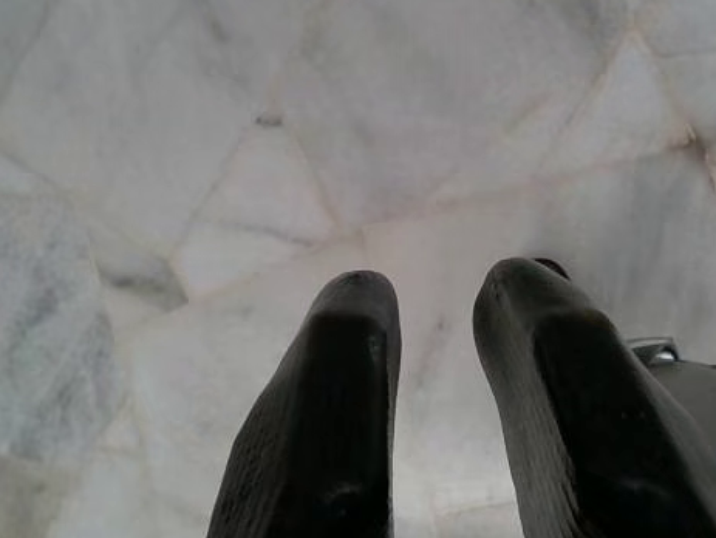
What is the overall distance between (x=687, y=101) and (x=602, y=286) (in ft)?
0.703

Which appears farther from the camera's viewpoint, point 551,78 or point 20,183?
point 20,183

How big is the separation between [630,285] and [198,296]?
19.22 inches

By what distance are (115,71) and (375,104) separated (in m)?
0.349

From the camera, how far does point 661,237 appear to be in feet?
2.085

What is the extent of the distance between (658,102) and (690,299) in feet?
0.684

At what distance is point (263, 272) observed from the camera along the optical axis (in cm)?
73.8

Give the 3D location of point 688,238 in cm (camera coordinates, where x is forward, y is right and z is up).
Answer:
(63.0, 34.3, 3.1)

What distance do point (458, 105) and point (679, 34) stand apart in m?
0.243

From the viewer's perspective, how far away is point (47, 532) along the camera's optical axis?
0.815 m

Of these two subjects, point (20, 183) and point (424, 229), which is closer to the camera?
point (424, 229)

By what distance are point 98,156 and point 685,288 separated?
70.8 cm

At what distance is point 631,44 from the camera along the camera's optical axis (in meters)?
0.643

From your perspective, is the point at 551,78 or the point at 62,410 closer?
the point at 551,78

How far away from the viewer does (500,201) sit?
672 mm

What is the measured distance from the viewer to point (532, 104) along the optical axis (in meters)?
0.665

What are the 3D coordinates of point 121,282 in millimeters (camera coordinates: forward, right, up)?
(784, -289, -16)

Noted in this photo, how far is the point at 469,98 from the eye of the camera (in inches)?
26.81

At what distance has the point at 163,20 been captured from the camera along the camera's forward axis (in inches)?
30.84

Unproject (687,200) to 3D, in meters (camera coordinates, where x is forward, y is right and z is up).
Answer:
(0.630, 0.343, 0.071)

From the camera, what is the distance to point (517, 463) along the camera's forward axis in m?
0.082
